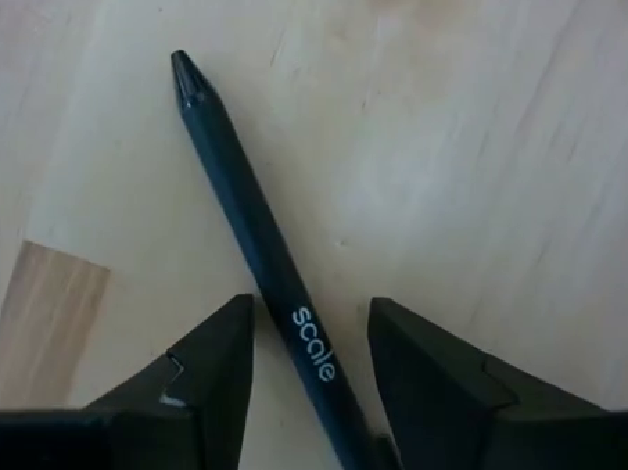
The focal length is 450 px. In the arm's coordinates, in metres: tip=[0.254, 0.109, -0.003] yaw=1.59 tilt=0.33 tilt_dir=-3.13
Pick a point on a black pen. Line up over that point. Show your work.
Black pen: at (261, 261)
Spot straight below the gripper: (312, 315)
Error right in the image ≈ -0.012 m
Error up in the image ≈ 0.014 m
Image right, in the arm's axes = (cos(yaw), sin(yaw)) = (cos(1.59), sin(1.59)) = (-0.019, 1.000)
Image up, in the arm's axes = (-sin(yaw), cos(yaw)) = (-1.000, -0.019)
Move = error right * image right + error up * image up = -0.012 * (-0.019, 1.000) + 0.014 * (-1.000, -0.019) = (-0.014, -0.012) m
New position = tip + move = (0.254, 0.109) + (-0.014, -0.012) = (0.240, 0.097) m
Length of the move = sqrt((-0.014)^2 + (-0.012)^2) = 0.018 m
Lined up already (within 0.02 m)? 0.018 < 0.02, so yes
